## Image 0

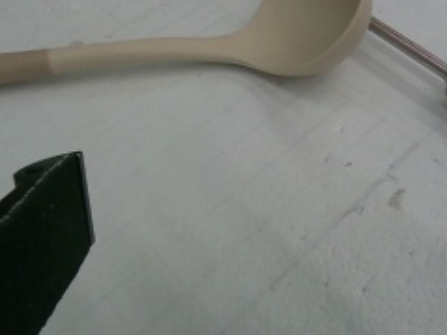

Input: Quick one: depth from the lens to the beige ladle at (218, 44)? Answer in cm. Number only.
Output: 21.5
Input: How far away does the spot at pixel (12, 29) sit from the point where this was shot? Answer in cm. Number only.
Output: 26.0
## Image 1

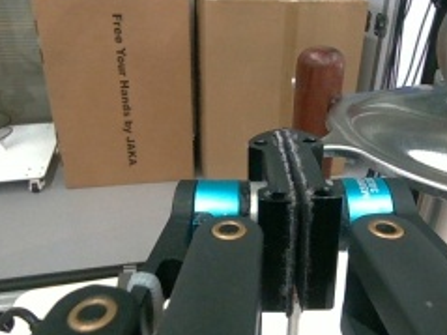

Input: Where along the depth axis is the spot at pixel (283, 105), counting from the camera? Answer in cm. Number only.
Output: 188.7
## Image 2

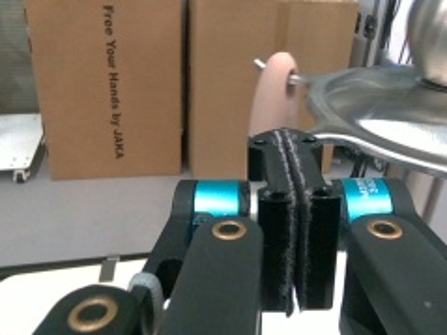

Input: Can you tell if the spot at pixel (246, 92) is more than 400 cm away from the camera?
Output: Nope.
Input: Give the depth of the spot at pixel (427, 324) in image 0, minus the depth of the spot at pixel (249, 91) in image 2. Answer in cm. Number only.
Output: -170.2
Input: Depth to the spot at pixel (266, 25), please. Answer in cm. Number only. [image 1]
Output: 168.6
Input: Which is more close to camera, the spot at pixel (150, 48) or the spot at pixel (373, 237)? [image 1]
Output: spot at pixel (373, 237)
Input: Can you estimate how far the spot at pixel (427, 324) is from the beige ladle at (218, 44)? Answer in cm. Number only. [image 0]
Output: 16.0
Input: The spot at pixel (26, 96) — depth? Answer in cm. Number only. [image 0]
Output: 22.2
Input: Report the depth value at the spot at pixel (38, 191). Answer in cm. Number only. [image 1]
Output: 197.5
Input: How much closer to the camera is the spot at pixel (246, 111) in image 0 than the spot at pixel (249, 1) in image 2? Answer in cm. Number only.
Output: 144.5
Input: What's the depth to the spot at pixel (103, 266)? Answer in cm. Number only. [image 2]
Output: 63.5
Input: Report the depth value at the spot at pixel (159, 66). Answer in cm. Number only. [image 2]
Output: 180.1
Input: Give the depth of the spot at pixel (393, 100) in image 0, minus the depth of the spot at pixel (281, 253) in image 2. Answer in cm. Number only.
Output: 11.2
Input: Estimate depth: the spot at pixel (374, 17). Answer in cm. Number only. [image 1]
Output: 193.6
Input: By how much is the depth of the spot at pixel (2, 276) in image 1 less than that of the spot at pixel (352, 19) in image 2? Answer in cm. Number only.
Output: 31.7
